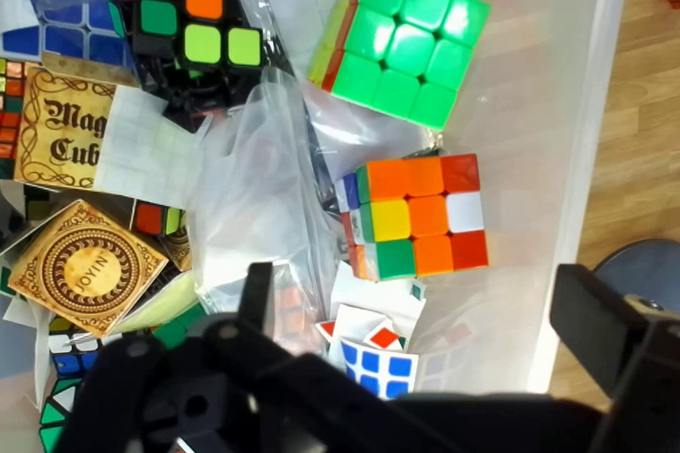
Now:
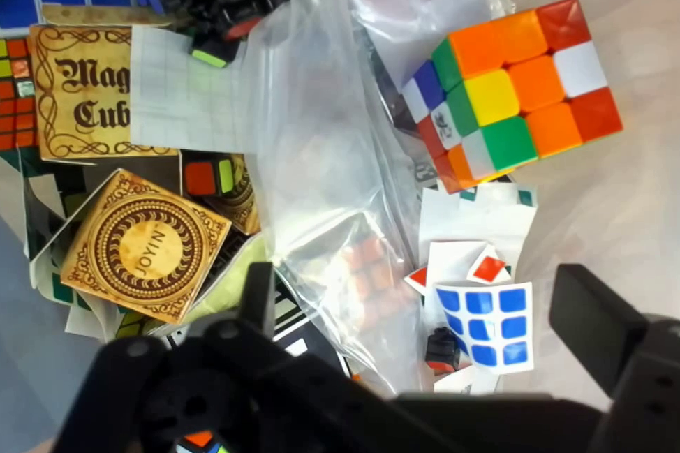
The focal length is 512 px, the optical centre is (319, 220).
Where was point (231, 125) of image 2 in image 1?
[183, 184]
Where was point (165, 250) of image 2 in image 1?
[104, 274]
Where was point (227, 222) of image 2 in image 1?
[164, 259]
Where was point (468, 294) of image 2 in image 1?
[364, 353]
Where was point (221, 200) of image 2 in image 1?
[167, 237]
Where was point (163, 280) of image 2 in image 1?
[98, 298]
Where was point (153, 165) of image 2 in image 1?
[110, 201]
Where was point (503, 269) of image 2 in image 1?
[396, 340]
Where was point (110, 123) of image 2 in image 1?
[80, 160]
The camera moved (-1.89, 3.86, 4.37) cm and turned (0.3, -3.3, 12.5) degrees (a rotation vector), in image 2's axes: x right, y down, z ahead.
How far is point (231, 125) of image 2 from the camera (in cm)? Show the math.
In image 1: (183, 184)
Lens distortion: small
Without the rotation = (183, 184) rotated by (-0.3, 3.3, -12.5) degrees = (210, 214)
Parallax in y = 214 − 125 = 89 px
Pixels from centre = 214 − 220 = -6 px
Depth = (focal length × move down − pixels from centre × move ahead) ÷ parallax = (512 × 3.86 − (-6) × 4.37) ÷ 89 = (1976.32 − (-26.22)) ÷ 89 = 2002.54 ÷ 89 = 22.5 cm
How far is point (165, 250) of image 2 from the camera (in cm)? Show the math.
In image 1: (104, 274)
Lens distortion: small
Without the rotation = (104, 274) rotated by (-0.3, 3.3, -12.5) degrees = (154, 317)
Parallax in y = 317 − 250 = 67 px
Pixels from centre = 317 − 220 = 97 px
Depth = (focal length × move down − pixels from centre × move ahead) ÷ parallax = (512 × 3.86 − 97 × 4.37) ÷ 67 = (1976.32 − 423.89) ÷ 67 = 1552.43 ÷ 67 = 23.2 cm
